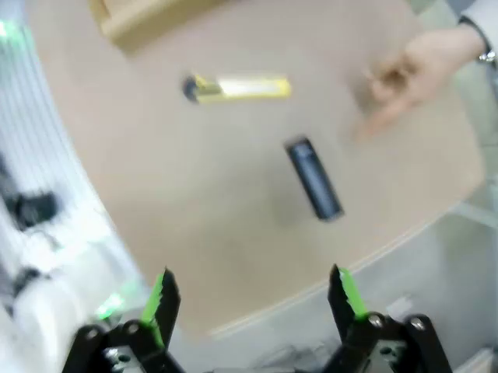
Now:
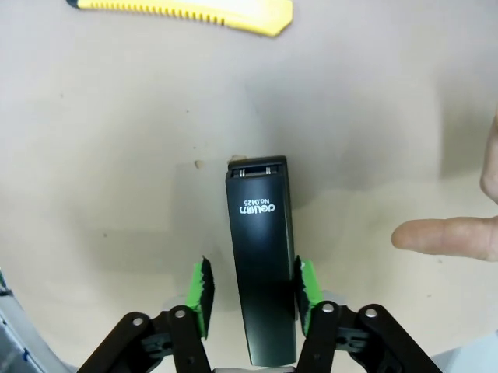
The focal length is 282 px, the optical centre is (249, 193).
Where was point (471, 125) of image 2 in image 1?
[373, 94]
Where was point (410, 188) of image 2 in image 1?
[357, 130]
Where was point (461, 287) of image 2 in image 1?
[415, 170]
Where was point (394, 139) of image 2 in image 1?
[341, 114]
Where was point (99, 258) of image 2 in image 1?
[230, 220]
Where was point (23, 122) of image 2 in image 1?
[169, 161]
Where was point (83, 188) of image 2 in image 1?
[217, 182]
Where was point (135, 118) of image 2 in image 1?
[238, 141]
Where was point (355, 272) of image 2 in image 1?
[353, 176]
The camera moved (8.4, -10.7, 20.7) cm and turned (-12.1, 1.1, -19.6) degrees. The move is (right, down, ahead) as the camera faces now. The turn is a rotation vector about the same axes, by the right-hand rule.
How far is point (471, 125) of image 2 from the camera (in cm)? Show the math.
Match in image 1: (373, 94)
Lens distortion: too large to triangulate
Estimated depth: about 13.8 cm
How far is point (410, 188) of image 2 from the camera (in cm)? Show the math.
Match in image 1: (357, 130)
Lens distortion: too large to triangulate
Estimated depth: about 15.6 cm
